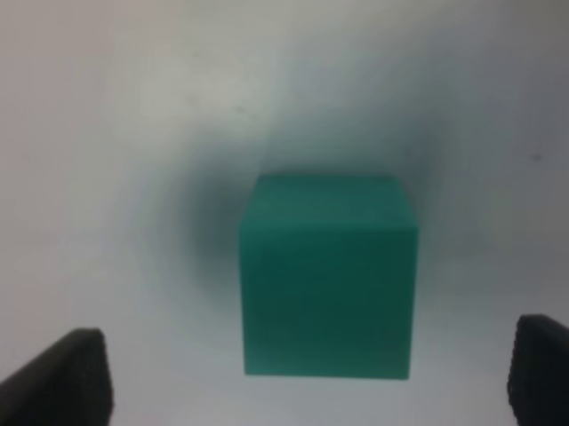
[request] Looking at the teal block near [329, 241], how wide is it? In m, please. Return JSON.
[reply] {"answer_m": 0.038}
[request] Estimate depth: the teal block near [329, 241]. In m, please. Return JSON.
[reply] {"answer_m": 0.118}
